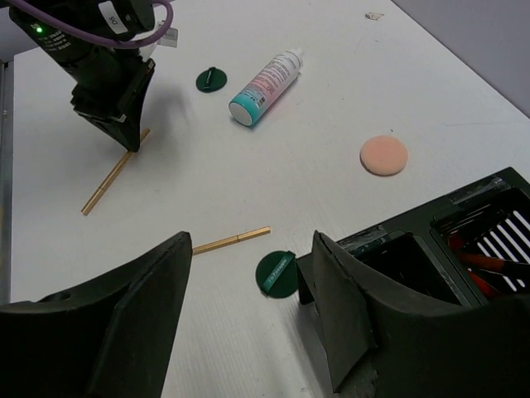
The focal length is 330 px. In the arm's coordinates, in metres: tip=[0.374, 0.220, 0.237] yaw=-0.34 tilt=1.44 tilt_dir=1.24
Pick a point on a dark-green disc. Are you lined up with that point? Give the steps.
Dark-green disc: at (277, 281)
Spot straight below the gripper: (277, 331)
Offset right in the picture ≈ 0.000 m
Offset up in the picture ≈ 0.051 m
Picture right, in the arm's axes = (cos(yaw), sin(yaw)) = (cos(-0.34), sin(-0.34)) = (0.943, -0.333)
Picture up, in the arm's axes = (-sin(yaw), cos(yaw)) = (0.333, 0.943)
Move = offset right × picture right + offset up × picture up = 0.000 × (0.943, -0.333) + 0.051 × (0.333, 0.943) = (0.017, 0.048) m
Goal = tip + move = (0.374, 0.220) + (0.017, 0.048) = (0.391, 0.268) m
Distance to move = √(0.017² + 0.048²) = 0.051 m
Lined up (within 0.02 m)? 0.051 ≥ 0.02, so no
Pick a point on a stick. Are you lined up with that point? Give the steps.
Stick: at (120, 165)
Spot straight below the gripper: (277, 331)
Offset right in the picture ≈ -0.224 m
Offset up in the picture ≈ 0.226 m
Picture right, in the arm's axes = (cos(yaw), sin(yaw)) = (cos(-0.34), sin(-0.34)) = (0.943, -0.333)
Picture up, in the arm's axes = (-sin(yaw), cos(yaw)) = (0.333, 0.943)
Move = offset right × picture right + offset up × picture up = -0.224 × (0.943, -0.333) + 0.226 × (0.333, 0.943) = (-0.136, 0.288) m
Goal = tip + move = (0.374, 0.220) + (-0.136, 0.288) = (0.238, 0.508) m
Distance to move = √((-0.136)² + 0.288²) = 0.318 m
Lined up (within 0.02 m)? 0.318 ≥ 0.02, so no
